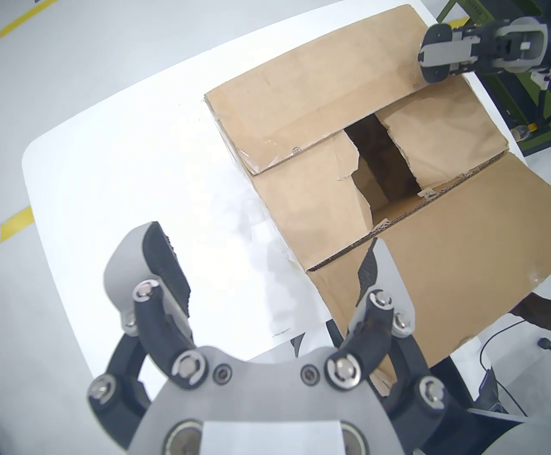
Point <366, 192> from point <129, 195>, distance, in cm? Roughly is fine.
46

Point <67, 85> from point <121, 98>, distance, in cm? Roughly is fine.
40

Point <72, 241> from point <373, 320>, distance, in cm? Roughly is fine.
53

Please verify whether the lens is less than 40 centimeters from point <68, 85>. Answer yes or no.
no

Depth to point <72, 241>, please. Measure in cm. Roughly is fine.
39

